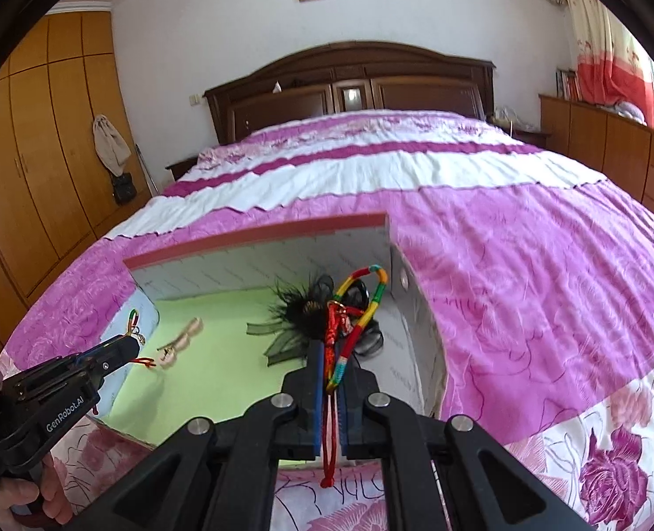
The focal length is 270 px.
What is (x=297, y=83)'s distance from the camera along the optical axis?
1.52m

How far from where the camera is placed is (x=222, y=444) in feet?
0.18

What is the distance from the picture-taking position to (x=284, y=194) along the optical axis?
0.52 m

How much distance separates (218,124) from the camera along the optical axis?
1696 millimetres

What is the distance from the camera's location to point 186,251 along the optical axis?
0.22 meters

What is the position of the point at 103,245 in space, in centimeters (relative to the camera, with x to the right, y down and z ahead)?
(-55.9, -6.0, 50.8)

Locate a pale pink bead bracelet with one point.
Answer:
[181,340]

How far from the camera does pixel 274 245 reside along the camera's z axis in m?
0.21

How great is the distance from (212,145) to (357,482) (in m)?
2.22

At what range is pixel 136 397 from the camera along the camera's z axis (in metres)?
0.18

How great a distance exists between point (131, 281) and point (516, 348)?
0.46 meters

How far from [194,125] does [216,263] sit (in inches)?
82.37

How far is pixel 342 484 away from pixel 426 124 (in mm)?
1331

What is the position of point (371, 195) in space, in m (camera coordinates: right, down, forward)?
(0.073, -0.116, 0.437)

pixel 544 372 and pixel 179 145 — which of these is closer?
pixel 544 372

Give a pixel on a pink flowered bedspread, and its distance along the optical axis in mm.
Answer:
(525, 282), 212 mm

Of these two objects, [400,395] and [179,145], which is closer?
[400,395]

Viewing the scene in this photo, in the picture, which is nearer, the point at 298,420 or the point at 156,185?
the point at 298,420

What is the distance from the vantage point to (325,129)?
3.966ft
